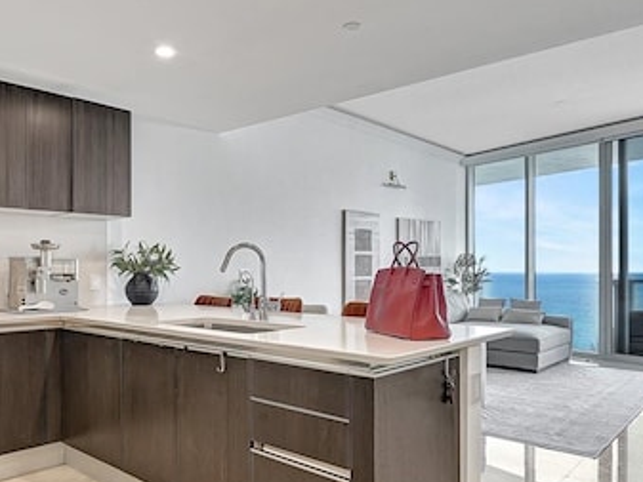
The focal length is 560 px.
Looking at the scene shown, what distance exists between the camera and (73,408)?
295 cm

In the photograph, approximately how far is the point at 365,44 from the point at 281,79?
0.66 meters

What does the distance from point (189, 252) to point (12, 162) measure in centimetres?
173

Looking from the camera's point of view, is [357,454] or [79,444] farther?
[79,444]

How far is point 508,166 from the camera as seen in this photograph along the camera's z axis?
29.0 feet

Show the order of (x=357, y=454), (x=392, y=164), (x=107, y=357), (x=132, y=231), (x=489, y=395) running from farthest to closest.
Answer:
(x=392, y=164), (x=489, y=395), (x=132, y=231), (x=107, y=357), (x=357, y=454)

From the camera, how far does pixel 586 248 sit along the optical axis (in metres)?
7.83

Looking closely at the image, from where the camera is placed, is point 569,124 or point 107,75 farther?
point 569,124

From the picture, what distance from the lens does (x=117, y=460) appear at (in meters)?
2.66

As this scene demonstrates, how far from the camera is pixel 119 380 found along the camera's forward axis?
2655 mm

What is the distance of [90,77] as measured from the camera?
328 cm

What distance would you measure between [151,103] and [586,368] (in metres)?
5.71

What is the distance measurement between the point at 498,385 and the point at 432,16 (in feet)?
13.0

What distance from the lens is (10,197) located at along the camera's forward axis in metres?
3.19

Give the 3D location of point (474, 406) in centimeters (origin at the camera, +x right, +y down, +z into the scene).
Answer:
(60, 67, 231)

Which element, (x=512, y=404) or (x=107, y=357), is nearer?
(x=107, y=357)

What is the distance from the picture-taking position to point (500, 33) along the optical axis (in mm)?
2983

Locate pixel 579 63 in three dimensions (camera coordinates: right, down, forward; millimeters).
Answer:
(2171, -1512, 5276)

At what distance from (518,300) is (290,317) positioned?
5.77m

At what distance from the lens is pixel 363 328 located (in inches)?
97.5

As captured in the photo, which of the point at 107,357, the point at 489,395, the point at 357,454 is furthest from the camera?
the point at 489,395

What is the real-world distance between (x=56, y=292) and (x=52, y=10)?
1.73 metres

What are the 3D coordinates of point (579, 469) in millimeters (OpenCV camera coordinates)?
(1472, 1341, 3411)
